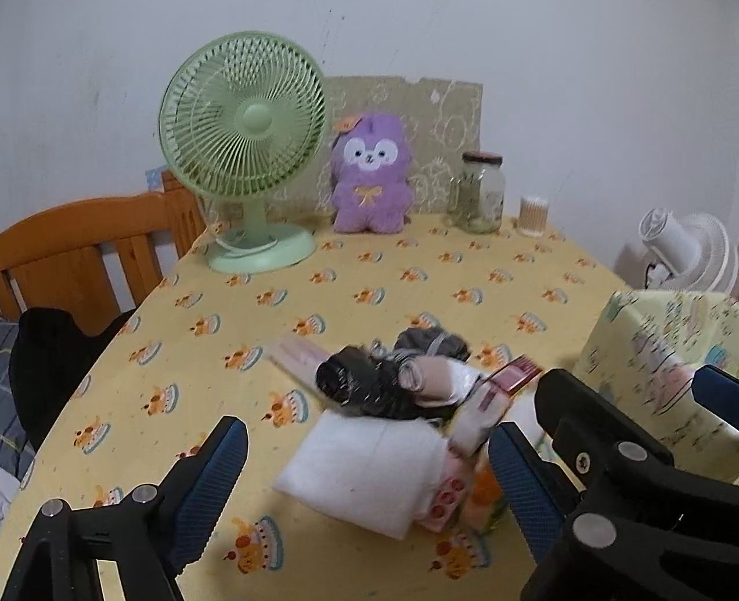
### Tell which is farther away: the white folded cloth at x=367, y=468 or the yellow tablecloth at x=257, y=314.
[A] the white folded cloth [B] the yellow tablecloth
B

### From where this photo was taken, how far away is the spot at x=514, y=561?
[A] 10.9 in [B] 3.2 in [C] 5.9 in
C

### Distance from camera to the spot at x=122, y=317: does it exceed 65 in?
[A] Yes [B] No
B

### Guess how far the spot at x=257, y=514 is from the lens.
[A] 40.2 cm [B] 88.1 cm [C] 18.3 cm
C

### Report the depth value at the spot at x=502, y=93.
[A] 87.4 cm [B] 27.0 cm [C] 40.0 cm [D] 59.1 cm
D

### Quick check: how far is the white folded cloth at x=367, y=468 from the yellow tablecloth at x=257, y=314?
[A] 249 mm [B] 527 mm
A

